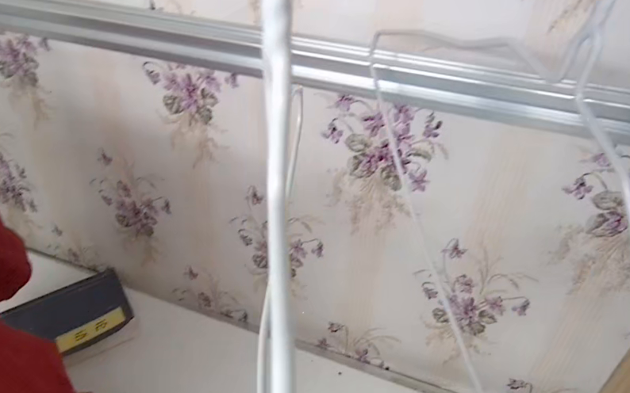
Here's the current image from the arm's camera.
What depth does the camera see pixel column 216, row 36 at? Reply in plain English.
The camera is separated from pixel column 216, row 36 by 0.506 metres.

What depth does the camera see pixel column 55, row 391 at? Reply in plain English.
The camera is separated from pixel column 55, row 391 by 0.490 metres.

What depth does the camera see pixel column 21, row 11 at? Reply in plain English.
The camera is separated from pixel column 21, row 11 by 0.538 metres.

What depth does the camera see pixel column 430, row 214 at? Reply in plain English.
The camera is separated from pixel column 430, row 214 by 0.578 metres.

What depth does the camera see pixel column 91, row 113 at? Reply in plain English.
The camera is separated from pixel column 91, row 113 by 0.645 metres.

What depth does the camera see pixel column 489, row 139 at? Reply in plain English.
The camera is separated from pixel column 489, row 139 by 0.517 metres.

